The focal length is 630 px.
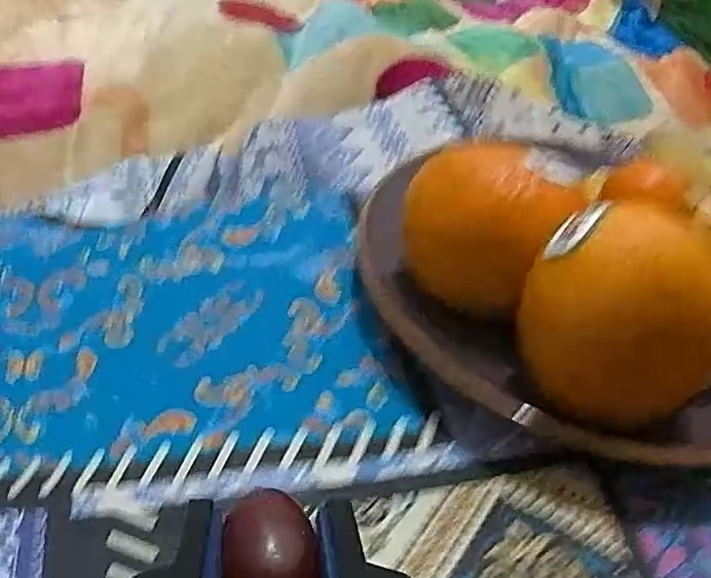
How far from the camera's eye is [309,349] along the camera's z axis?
0.209 m

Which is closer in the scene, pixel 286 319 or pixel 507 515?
pixel 507 515

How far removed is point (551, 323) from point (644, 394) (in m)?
0.033

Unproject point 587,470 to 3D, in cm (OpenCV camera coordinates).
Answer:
(7.1, 5.2, 17.6)

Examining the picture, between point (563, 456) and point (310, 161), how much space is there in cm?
27.7

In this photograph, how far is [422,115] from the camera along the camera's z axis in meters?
0.416

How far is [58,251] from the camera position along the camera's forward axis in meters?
0.237

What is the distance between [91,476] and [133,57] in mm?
396

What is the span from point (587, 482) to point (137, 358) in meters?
0.148

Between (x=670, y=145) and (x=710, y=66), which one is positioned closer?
(x=670, y=145)

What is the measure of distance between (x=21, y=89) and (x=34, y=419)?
0.360 m

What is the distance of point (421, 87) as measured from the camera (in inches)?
16.78

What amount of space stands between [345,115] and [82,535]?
0.341 meters

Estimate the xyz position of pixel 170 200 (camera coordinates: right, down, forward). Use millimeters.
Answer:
(-118, -59, 392)

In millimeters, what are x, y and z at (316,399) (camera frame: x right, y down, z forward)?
(-12, 34, 192)

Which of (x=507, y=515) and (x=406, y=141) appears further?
(x=406, y=141)

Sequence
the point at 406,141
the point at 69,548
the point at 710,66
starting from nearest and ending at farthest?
the point at 69,548
the point at 406,141
the point at 710,66

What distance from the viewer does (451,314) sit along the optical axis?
20.7cm

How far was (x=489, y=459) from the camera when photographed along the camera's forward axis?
7.02 inches

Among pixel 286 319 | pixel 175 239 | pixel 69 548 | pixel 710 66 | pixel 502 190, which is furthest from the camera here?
pixel 710 66

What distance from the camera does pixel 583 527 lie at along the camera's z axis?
161 millimetres

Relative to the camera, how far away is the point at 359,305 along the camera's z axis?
8.91 inches

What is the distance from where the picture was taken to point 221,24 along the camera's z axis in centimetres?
50.3
